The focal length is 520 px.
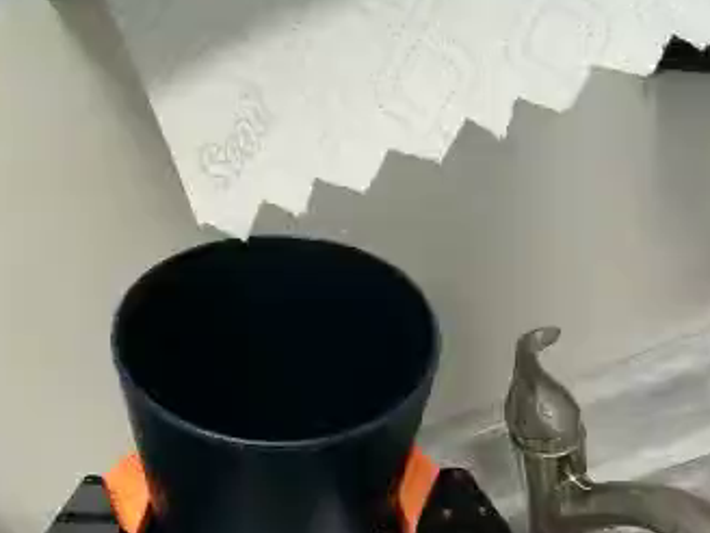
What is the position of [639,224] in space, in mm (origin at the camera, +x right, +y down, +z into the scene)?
(217, -28, 454)

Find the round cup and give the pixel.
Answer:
(275, 531)

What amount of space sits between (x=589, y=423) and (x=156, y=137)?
1.455 ft

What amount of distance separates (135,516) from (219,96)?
13.0cm

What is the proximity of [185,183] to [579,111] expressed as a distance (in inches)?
12.74

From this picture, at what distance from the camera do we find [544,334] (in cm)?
30.9

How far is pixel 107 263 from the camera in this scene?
1.203ft

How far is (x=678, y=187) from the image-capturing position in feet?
1.472

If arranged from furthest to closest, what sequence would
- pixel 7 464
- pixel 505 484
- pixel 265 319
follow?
1. pixel 505 484
2. pixel 7 464
3. pixel 265 319

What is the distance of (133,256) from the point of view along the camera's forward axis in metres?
0.369

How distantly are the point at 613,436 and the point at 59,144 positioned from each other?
0.527 m

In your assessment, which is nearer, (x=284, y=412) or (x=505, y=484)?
(x=284, y=412)

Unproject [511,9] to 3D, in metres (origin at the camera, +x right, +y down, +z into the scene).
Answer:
(0.045, -0.075, 0.180)

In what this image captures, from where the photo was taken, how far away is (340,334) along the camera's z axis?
0.545 feet

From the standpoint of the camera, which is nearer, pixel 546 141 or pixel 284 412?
pixel 284 412

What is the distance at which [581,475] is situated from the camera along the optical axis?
379 mm

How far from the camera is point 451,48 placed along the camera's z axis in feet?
0.583

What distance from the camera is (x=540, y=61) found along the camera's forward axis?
18.1 cm
